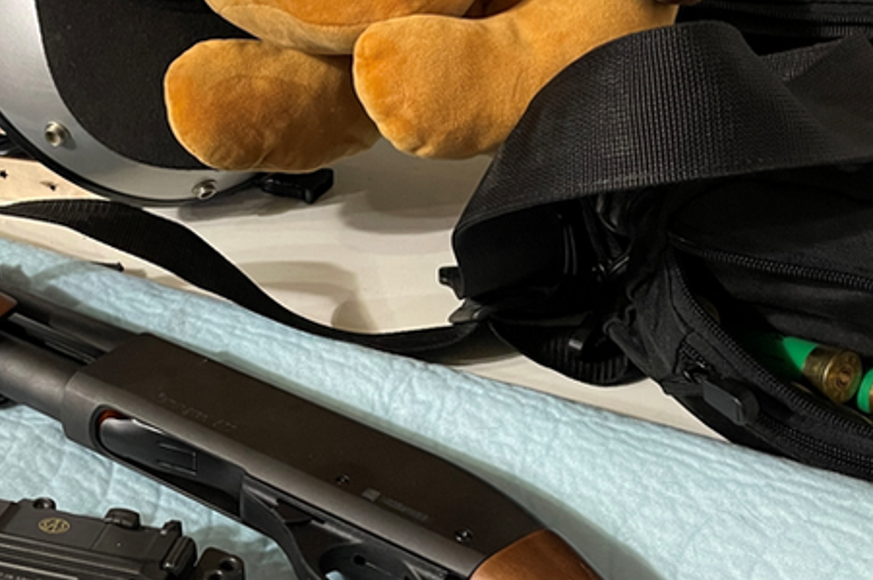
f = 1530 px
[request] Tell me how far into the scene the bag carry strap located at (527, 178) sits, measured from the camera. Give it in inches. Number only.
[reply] 24.4
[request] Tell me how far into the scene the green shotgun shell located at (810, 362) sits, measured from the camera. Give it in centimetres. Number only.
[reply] 64.2
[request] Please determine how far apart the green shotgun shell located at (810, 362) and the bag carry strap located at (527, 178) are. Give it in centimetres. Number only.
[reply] 14.5
